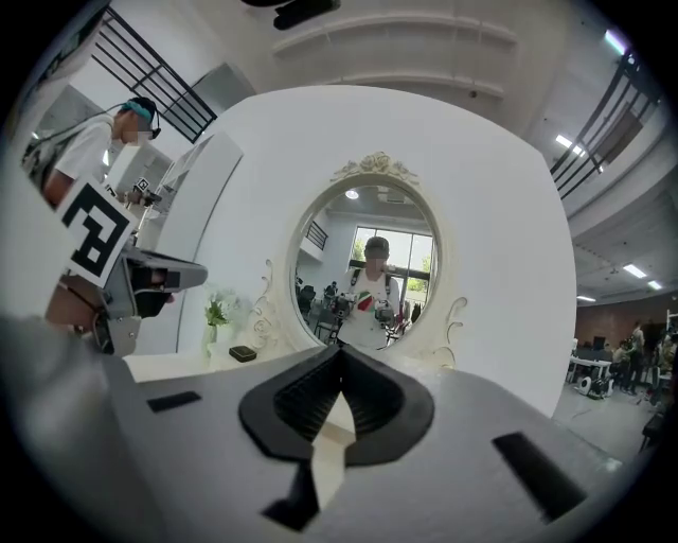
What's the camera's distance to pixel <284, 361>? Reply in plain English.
Relative to the camera, pixel <284, 361> sits at a depth of 82 millimeters.

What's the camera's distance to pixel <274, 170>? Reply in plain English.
Relative to the camera, pixel <274, 170> sits at a depth of 676 millimeters.

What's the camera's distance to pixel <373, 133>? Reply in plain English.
Relative to the camera, pixel <373, 133> sits at a depth of 557 millimeters.

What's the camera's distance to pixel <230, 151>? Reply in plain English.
Relative to the camera, pixel <230, 151> sits at a depth of 802 millimeters.

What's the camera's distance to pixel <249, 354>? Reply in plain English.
Relative to the camera, pixel <249, 354> sits at a depth of 401 millimeters.

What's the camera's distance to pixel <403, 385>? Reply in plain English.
Relative to the camera, pixel <403, 385> sits at a depth of 57 millimeters.

